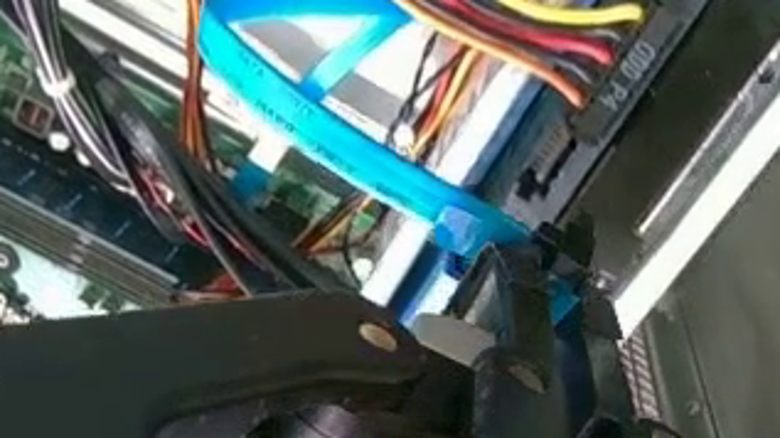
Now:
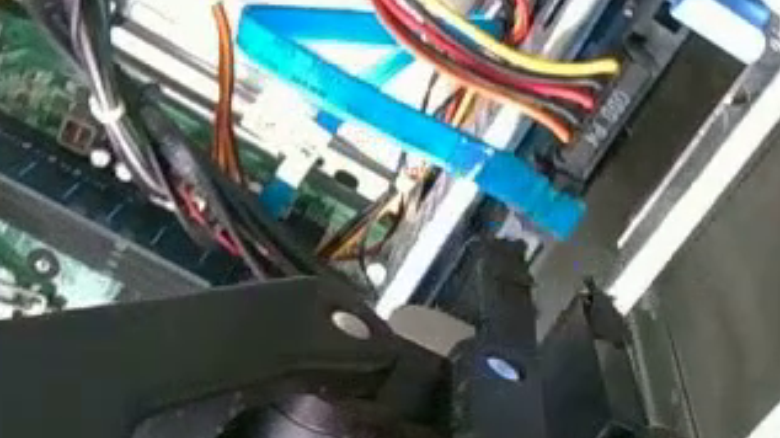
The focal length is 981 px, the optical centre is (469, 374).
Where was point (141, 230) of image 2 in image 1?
[104, 221]
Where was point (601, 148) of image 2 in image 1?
[620, 113]
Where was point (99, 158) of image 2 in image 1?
[58, 142]
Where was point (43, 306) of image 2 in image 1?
[2, 305]
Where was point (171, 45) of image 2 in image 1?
[133, 14]
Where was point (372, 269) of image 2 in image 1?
[359, 263]
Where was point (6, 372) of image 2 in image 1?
on the gripper
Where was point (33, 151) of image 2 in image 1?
out of view
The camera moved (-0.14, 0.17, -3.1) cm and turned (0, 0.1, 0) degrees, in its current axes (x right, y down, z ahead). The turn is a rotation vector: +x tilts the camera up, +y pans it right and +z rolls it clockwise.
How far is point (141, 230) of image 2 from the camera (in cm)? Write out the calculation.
Same point in image 1: (104, 221)
Lens distortion: small
With the camera's turn undone = (104, 221) rotated by (0, -0.1, 0) degrees = (102, 221)
Parallax in x = 102 - 141 = -39 px
Pixels from centre = 102 - 469 = -367 px
Depth = (focal length * move right - pixels from centre * move ahead) / parallax = (981 * (-0.14) - (-367) * (-3.1)) / (-39) = (-137.34 - 1137.7) / (-39) = -1275.04 / (-39) = 32.7 cm
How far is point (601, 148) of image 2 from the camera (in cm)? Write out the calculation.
Same point in image 1: (620, 113)
Lens distortion: small
With the camera's turn undone = (620, 113) rotated by (0, -0.1, 0) degrees = (618, 113)
Parallax in y = 113 - 148 = -35 px
Pixels from centre = 113 - 374 = -261 px
Depth = (focal length * move down - pixels from centre * move ahead) / parallax = (981 * 0.17 - (-261) * (-3.1)) / (-35) = (166.77 - 809.1) / (-35) = -642.33 / (-35) = 18.4 cm
